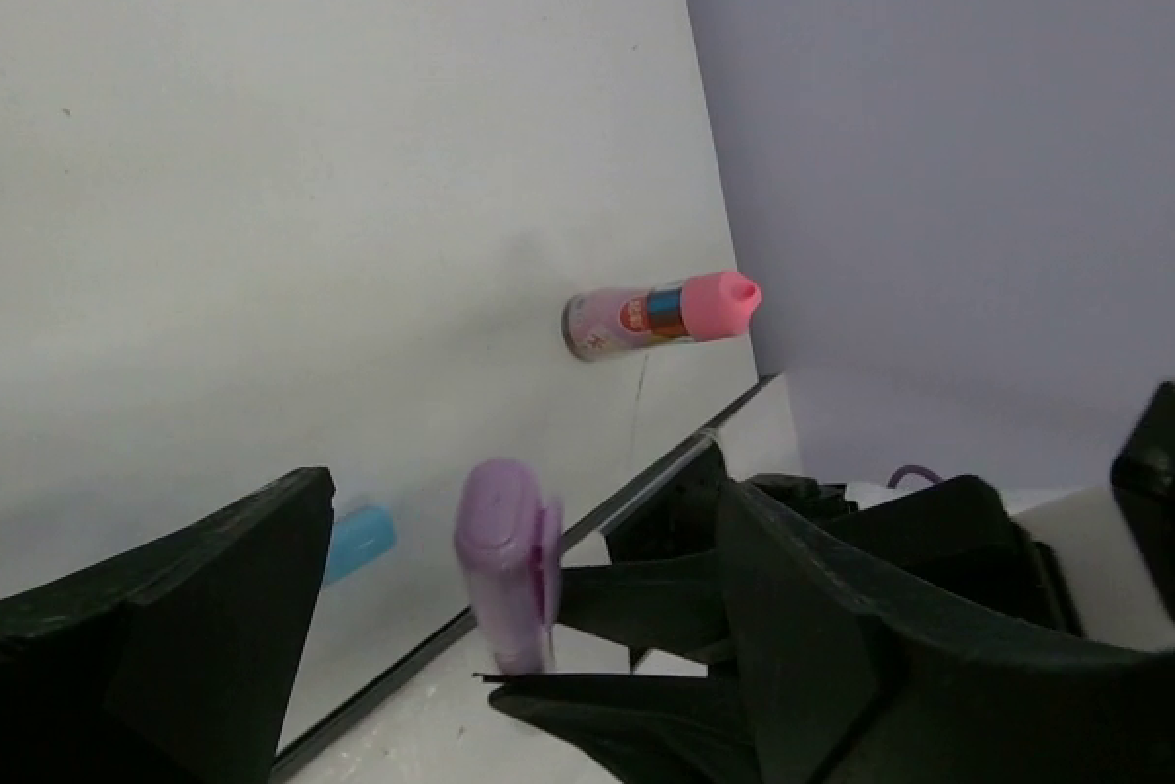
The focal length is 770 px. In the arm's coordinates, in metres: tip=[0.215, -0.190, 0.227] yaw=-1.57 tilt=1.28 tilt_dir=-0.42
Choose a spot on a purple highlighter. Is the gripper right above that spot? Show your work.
Purple highlighter: at (507, 534)
Where the gripper would land: (518, 489)
Error right in the image ≈ -0.009 m
Error up in the image ≈ -0.008 m
Image right, in the arm's axes = (cos(yaw), sin(yaw)) = (cos(-1.57), sin(-1.57)) = (0.001, -1.000)
Image up, in the arm's axes = (-sin(yaw), cos(yaw)) = (1.000, 0.001)
Move = error right · image right + error up · image up = -0.009 · (0.001, -1.000) + (-0.008) · (1.000, 0.001) = (-0.008, 0.009) m
Target = tip + move = (0.215, -0.190) + (-0.008, 0.009) = (0.207, -0.181) m
Length of the move = √((-0.008)² + 0.009²) = 0.012 m
Lined up (within 0.02 m)? 0.012 < 0.02, so yes
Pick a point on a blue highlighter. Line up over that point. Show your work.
Blue highlighter: at (364, 534)
Where the gripper would land: (518, 489)
Error right in the image ≈ 0.130 m (as if seen from straight overhead; perspective puts the point's pixel left of the landing spot)
Error up in the image ≈ -0.006 m
Image right, in the arm's axes = (cos(yaw), sin(yaw)) = (cos(-1.57), sin(-1.57)) = (0.001, -1.000)
Image up, in the arm's axes = (-sin(yaw), cos(yaw)) = (1.000, 0.001)
Move = error right · image right + error up · image up = 0.130 · (0.001, -1.000) + (-0.006) · (1.000, 0.001) = (-0.006, -0.130) m
Target = tip + move = (0.215, -0.190) + (-0.006, -0.130) = (0.209, -0.320) m
Length of the move = √((-0.006)² + (-0.130)²) = 0.130 m
Lined up to begin with (within 0.02 m)? 0.130 ≥ 0.02, so no
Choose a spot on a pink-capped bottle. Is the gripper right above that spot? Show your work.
Pink-capped bottle: at (708, 307)
Where the gripper would land: (518, 489)
Error right in the image ≈ 0.298 m
Error up in the image ≈ 0.132 m
Image right, in the arm's axes = (cos(yaw), sin(yaw)) = (cos(-1.57), sin(-1.57)) = (0.001, -1.000)
Image up, in the arm's axes = (-sin(yaw), cos(yaw)) = (1.000, 0.001)
Move = error right · image right + error up · image up = 0.298 · (0.001, -1.000) + 0.132 · (1.000, 0.001) = (0.132, -0.298) m
Target = tip + move = (0.215, -0.190) + (0.132, -0.298) = (0.347, -0.488) m
Length of the move = √(0.132² + (-0.298)²) = 0.326 m
Lined up (within 0.02 m)? 0.326 ≥ 0.02, so no
